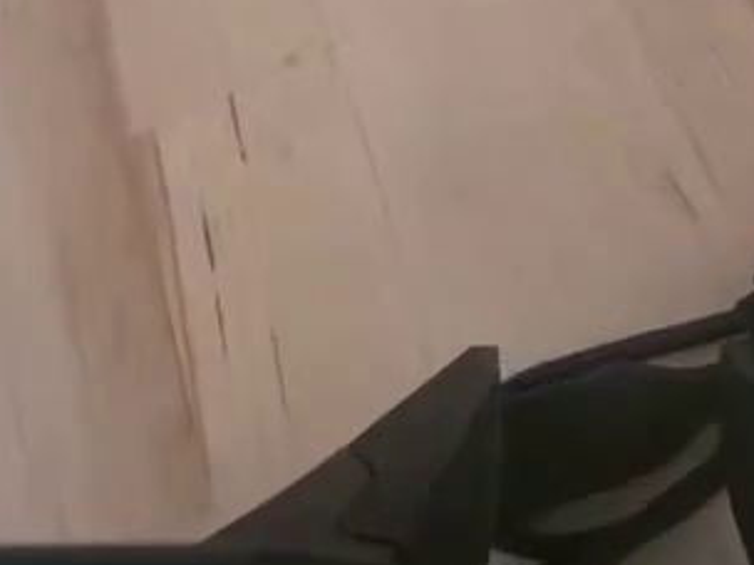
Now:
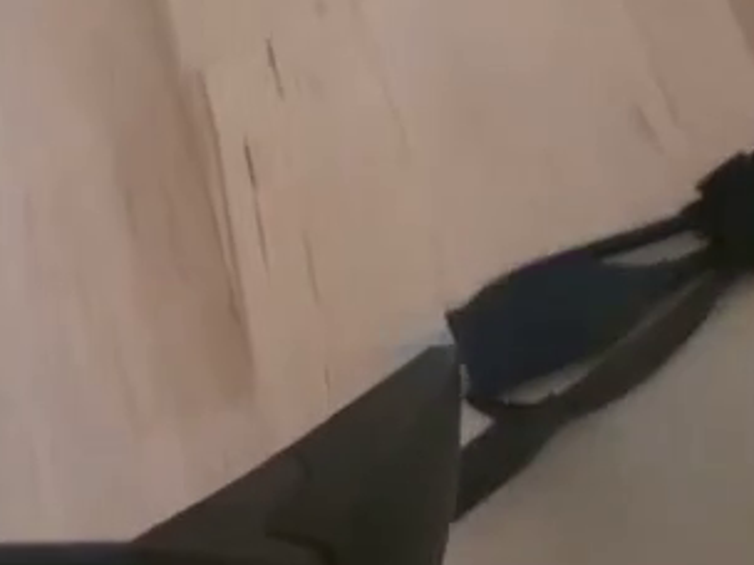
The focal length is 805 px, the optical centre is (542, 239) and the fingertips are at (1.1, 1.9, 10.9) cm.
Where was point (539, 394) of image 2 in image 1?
[581, 526]
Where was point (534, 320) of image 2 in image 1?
[565, 434]
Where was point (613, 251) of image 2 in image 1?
[657, 353]
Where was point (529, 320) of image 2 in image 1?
[562, 430]
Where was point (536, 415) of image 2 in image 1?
[579, 560]
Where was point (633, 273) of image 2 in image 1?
[683, 377]
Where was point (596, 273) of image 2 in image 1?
[640, 375]
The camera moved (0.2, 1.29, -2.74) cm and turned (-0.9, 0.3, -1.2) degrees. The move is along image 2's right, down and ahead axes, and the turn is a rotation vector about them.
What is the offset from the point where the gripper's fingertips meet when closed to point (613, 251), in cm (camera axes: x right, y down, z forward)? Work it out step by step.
Match in image 1: (657, 353)
Lens distortion: small
Without the rotation = (657, 353) rotated by (0.9, -0.3, 1.2) degrees = (650, 342)
Disparity in y = 342 - 251 = 91 px
Pixels from centre = 342 - 239 = 103 px
Depth = (focal length * move down - pixels from centre * move ahead) / disparity = (805 * 1.29 - 103 * (-2.74)) / 91 = (1038.45 - (-282.22)) / 91 = 1320.67 / 91 = 14.5 cm
Right of the camera = (x - centre x) * depth / focal length = (613 - 542) * 14.5 / 805 = 1.3 cm
Down from the camera = (y - centre y) * depth / focal length = (251 - 239) * 14.5 / 805 = 0.2 cm
Offset = (right, down, depth) - fingertips = (1.3, 0.2, 14.5) - (1.1, 1.9, 10.9) = (0.2, -1.7, 3.6) cm
Between the fingers? no
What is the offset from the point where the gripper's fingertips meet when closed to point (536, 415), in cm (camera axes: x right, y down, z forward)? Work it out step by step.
Match in image 1: (579, 560)
Lens distortion: small
Without the rotation = (579, 560) rotated by (0.9, -0.3, 1.2) degrees = (568, 546)
Disparity in y = 546 - 415 = 131 px
Pixels from centre = 546 - 239 = 307 px
Depth = (focal length * move down - pixels from centre * move ahead) / disparity = (805 * 1.29 - 307 * (-2.74)) / 131 = (1038.45 - (-841.18)) / 131 = 1879.63 / 131 = 14.3 cm
Right of the camera = (x - centre x) * depth / focal length = (536 - 542) * 14.3 / 805 = -0.1 cm
Down from the camera = (y - centre y) * depth / focal length = (415 - 239) * 14.3 / 805 = 3.1 cm
Offset = (right, down, depth) - fingertips = (-0.1, 3.1, 14.3) - (1.1, 1.9, 10.9) = (-1.2, 1.2, 3.4) cm
Between the fingers? no
